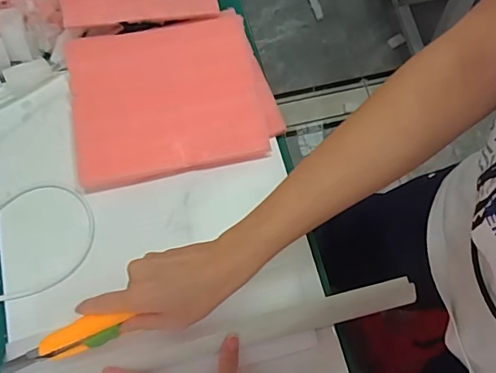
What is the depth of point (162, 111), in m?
0.501
